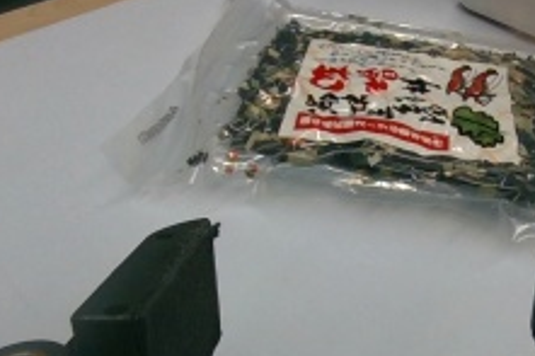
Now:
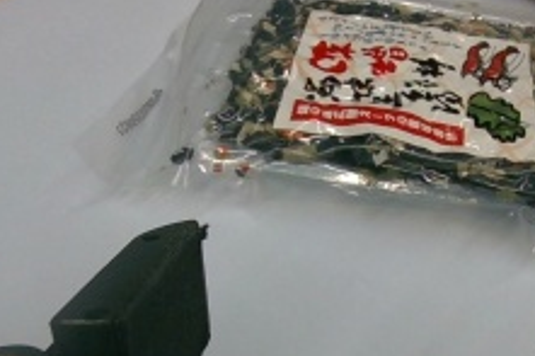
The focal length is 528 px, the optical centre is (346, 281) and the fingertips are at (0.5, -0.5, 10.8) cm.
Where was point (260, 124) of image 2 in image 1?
[266, 133]
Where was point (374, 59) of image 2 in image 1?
[368, 79]
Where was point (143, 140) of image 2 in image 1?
[162, 147]
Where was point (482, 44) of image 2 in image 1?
[465, 67]
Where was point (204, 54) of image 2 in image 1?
[216, 76]
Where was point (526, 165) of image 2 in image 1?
[505, 166]
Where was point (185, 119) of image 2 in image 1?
[199, 129]
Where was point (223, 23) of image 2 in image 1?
[233, 49]
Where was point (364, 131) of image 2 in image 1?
[360, 138]
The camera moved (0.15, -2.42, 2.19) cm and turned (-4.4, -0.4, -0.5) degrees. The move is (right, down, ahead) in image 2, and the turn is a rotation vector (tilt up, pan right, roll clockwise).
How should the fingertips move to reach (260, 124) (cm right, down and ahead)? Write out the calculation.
Match in image 1: (266, 133)
Lens distortion: small
Without the rotation = (266, 133) rotated by (4.4, 0.4, 0.5) degrees = (269, 88)
Shift in y = 88 - 124 = -36 px
Pixels from centre = 88 - 281 = -193 px
Depth = (focal length · move down - pixels from centre · move ahead) / shift = (528 · (-2.42) - (-193) · 2.19) / (-36) = (-1277.76 - (-422.67)) / (-36) = -855.09 / (-36) = 23.8 cm
Right of the camera = (x - centre x) · depth / focal length = (260 - 346) · 23.8 / 528 = -3.9 cm
Down from the camera = (y - centre y) · depth / focal length = (124 - 281) · 23.8 / 528 = -7.1 cm
From the fingertips = (right, down, depth) - fingertips = (-3.9, -7.1, 23.8) - (0.5, -0.5, 10.8) = (-4.4, -6.6, 13.0) cm
Would the fingertips close on that exact spot? no
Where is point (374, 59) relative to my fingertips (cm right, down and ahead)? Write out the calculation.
Match in image 1: (368, 79)
Lens distortion: small
Without the rotation = (368, 79) rotated by (4.4, 0.4, 0.5) degrees = (374, 31)
Shift in y = 31 - 59 = -28 px
Pixels from centre = 31 - 281 = -250 px
Depth = (focal length · move down - pixels from centre · move ahead) / shift = (528 · (-2.42) - (-250) · 2.19) / (-28) = (-1277.76 - (-547.5)) / (-28) = -730.26 / (-28) = 26.1 cm
Right of the camera = (x - centre x) · depth / focal length = (374 - 346) · 26.1 / 528 = 1.4 cm
Down from the camera = (y - centre y) · depth / focal length = (59 - 281) · 26.1 / 528 = -11.0 cm
From the fingertips = (right, down, depth) - fingertips = (1.4, -11.0, 26.1) - (0.5, -0.5, 10.8) = (0.9, -10.5, 15.3) cm
Would the fingertips close on that exact spot? no
